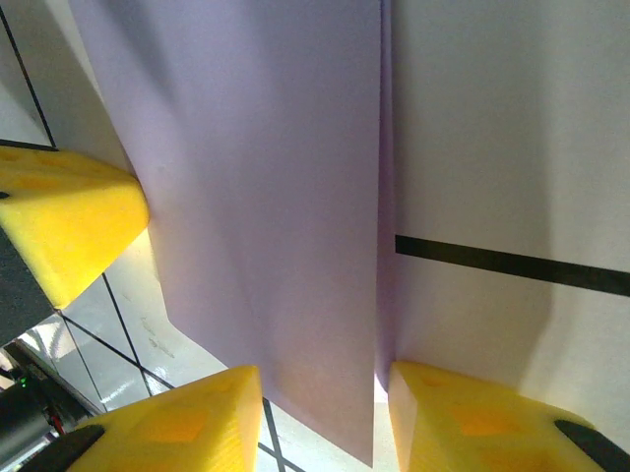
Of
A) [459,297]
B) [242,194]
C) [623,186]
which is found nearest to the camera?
[623,186]

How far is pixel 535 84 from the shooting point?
2.07 inches

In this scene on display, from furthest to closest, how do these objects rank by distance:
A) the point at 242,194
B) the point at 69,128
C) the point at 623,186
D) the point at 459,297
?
the point at 69,128 > the point at 242,194 > the point at 459,297 > the point at 623,186

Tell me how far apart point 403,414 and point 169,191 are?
88 mm

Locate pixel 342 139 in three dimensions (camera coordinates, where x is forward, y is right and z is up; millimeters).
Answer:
(73, 5, 19)

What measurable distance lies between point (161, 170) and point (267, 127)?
0.048m

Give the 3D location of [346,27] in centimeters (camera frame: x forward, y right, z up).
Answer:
(6.4, 0.5, 3.5)

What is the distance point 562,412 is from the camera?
0.210 feet

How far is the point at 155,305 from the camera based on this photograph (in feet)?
0.525

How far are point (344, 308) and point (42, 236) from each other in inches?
3.17

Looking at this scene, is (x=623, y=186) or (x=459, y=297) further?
(x=459, y=297)

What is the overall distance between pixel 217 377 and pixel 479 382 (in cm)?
5.4

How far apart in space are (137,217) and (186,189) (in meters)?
0.027

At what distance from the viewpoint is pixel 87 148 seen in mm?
140

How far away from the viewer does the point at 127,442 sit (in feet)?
0.198

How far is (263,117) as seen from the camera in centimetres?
8.3

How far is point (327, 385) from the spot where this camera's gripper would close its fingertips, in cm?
1.4

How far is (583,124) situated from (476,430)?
0.157 feet

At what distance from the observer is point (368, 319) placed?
0.285ft

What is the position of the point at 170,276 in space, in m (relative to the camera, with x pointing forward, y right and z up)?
(0.139, -0.052, -0.013)

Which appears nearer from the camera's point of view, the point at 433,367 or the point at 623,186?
the point at 623,186

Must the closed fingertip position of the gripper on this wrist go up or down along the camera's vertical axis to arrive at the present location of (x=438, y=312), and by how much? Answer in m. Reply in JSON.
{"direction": "up", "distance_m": 0.020}

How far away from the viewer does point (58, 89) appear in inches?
5.35

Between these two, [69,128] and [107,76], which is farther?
[69,128]

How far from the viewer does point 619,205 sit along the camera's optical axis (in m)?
0.052

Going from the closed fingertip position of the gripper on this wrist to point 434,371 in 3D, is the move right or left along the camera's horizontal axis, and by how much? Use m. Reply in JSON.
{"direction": "right", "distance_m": 0.023}

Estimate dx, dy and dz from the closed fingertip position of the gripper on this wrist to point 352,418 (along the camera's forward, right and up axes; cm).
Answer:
(1.2, 0.8, -1.4)
